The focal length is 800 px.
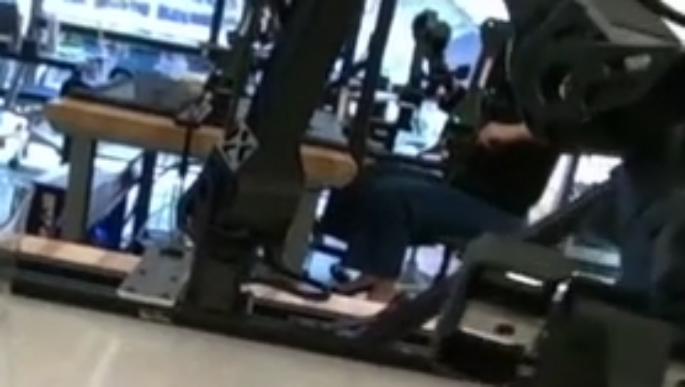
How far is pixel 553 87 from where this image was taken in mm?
378

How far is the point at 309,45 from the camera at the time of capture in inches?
23.35

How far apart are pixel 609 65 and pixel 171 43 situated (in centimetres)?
382.6

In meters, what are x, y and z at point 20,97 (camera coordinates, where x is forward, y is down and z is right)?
(3.584, -0.447, -1.481)

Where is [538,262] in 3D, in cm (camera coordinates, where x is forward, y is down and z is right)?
(26.9, 2.3, 6.2)

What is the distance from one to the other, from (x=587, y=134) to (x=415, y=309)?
1.186 ft

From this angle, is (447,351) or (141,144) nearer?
(447,351)

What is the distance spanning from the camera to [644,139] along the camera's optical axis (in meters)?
0.349

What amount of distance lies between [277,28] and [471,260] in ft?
1.318

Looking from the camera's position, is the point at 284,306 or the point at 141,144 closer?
the point at 284,306

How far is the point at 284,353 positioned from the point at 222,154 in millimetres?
174

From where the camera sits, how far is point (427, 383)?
2.218ft

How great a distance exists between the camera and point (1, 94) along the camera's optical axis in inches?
140.63

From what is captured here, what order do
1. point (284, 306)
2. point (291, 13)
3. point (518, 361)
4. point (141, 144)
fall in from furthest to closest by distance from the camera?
point (141, 144)
point (284, 306)
point (291, 13)
point (518, 361)

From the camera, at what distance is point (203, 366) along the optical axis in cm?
60.4

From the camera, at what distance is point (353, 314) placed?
743 mm

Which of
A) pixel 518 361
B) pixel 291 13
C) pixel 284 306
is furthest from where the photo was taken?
pixel 284 306

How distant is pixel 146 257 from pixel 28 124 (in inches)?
121.35

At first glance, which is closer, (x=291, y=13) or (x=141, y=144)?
(x=291, y=13)

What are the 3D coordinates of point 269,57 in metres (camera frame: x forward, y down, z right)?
(0.614, -0.100, -0.057)

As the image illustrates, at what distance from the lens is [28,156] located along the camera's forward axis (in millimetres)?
3529

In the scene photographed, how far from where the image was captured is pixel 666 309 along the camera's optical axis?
269 mm

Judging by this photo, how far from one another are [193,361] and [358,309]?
19.8 cm
